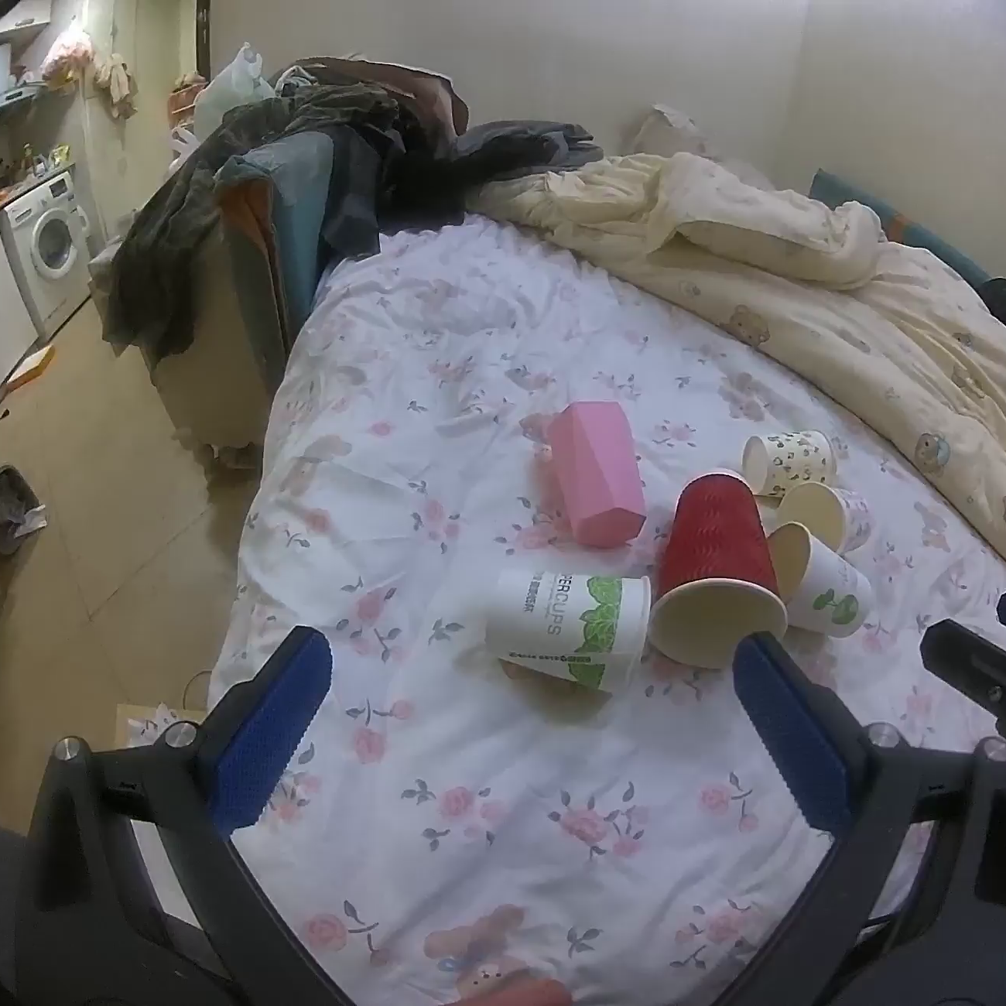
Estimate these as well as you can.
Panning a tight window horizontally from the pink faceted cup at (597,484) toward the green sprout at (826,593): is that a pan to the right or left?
right
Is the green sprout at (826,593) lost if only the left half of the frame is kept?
yes
